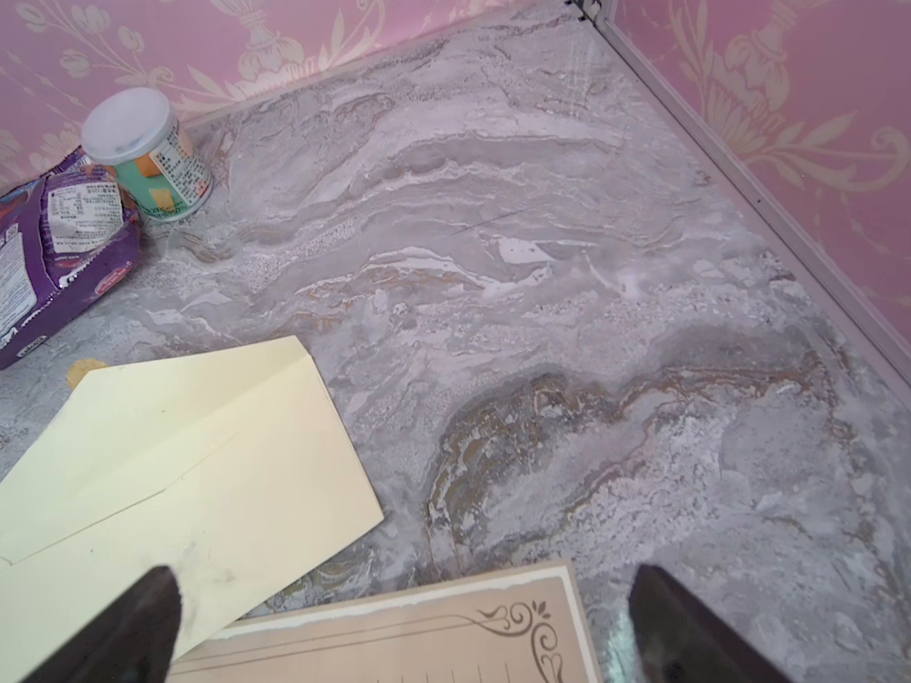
### Pick the paper seen at <462, 663> as your reference: is the envelope to the left or to the right in the frame?
A: right
B: left
B

### Toward the paper seen at <462, 663> in the image: is the envelope moved up or down?
A: up
B: down
B

### Will moving the gripper forward by 3.4 in undershoot the envelope at the fingertips?
A: No
B: Yes
B

### With a forward move of 3.9 in, do the fingertips end up short of where they'd be level with the paper seen at <462, 663>?
A: Yes
B: No
B

